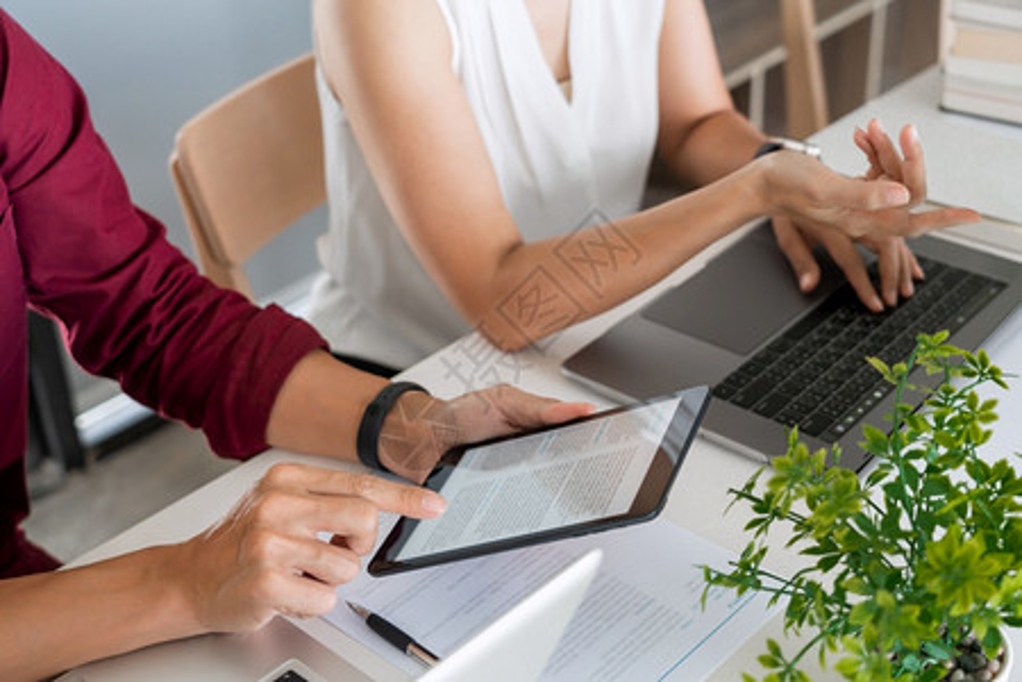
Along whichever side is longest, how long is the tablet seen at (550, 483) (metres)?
Around 0.229 metres long.
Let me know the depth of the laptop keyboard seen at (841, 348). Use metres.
Somewhere near 1.365 metres.
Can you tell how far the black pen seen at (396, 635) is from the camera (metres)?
1.147 metres, roughly.
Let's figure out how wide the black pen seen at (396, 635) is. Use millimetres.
Around 9 millimetres, I'd say.
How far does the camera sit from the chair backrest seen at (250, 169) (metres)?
About 1.671 metres from the camera.
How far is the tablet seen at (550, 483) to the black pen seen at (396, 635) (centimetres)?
That's roughly 13.7 centimetres.
